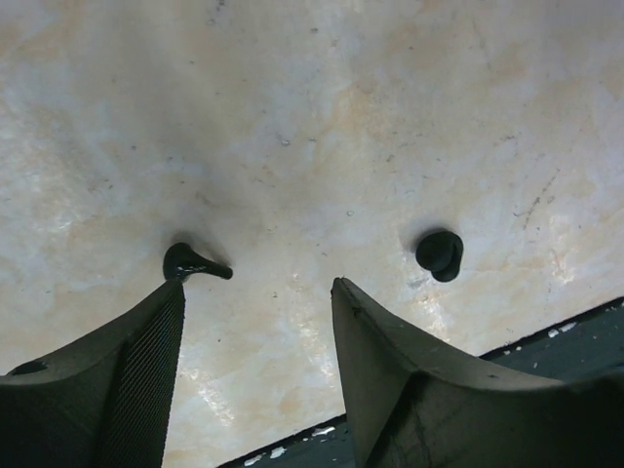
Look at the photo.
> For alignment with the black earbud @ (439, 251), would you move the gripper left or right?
Right.
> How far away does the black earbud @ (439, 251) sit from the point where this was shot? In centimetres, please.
About 19.4 cm.
